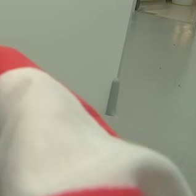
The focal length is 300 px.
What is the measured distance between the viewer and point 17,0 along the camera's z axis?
28.48 inches

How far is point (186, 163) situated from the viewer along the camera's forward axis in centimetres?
59.0

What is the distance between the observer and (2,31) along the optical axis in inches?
28.37

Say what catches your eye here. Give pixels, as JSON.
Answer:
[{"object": "garment", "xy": [64, 152]}]

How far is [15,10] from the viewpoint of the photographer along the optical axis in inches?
28.67

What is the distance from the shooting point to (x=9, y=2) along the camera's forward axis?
0.702 meters

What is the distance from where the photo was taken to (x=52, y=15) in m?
0.852

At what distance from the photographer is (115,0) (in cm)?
108.9

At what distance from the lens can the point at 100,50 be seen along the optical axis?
44.46 inches
